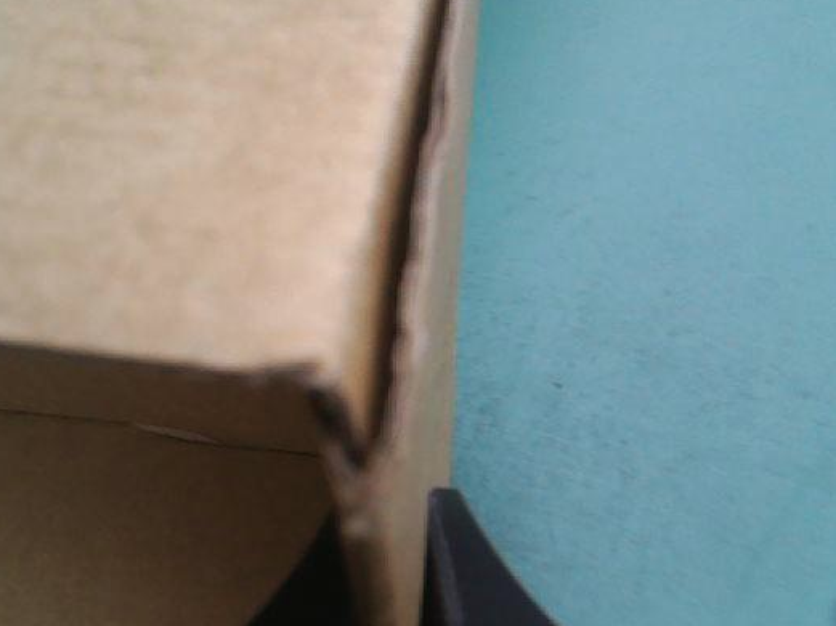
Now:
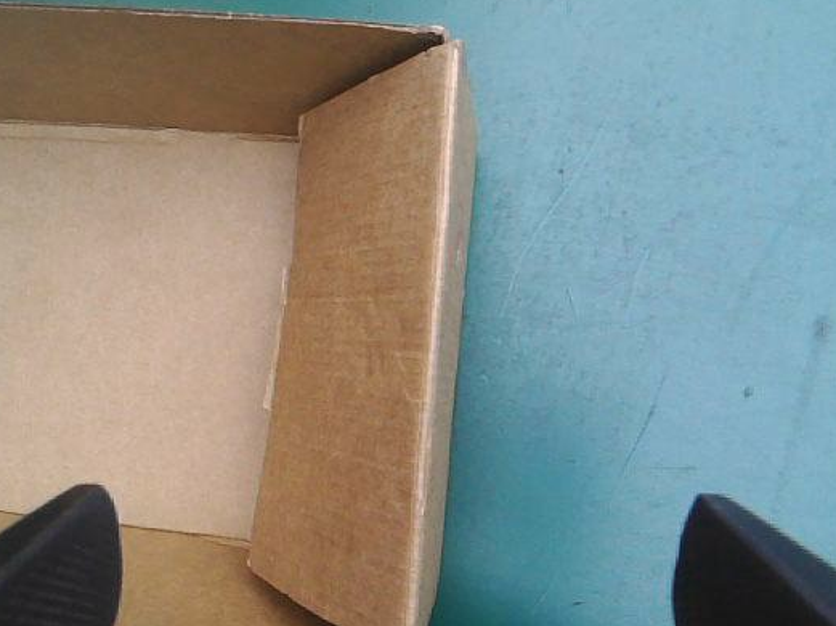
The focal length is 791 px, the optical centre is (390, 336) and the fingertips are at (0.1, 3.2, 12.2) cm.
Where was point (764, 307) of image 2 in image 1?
[777, 578]
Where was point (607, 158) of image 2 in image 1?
[611, 380]
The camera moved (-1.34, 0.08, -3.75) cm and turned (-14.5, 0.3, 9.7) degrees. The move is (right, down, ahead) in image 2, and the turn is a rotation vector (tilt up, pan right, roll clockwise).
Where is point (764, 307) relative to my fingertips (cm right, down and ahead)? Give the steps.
Same point in image 1: (777, 578)
Lens distortion: small, but the point shifts too little to triangulate reliably
Depth by eye ≈ 31.7 cm
Right of the camera ≈ 14.8 cm
Down from the camera ≈ -1.2 cm
Offset = (right, down, depth) - fingertips = (14.8, -1.2, 31.7) - (0.1, 3.2, 12.2) = (14.7, -4.4, 19.5) cm
Between the fingers? no
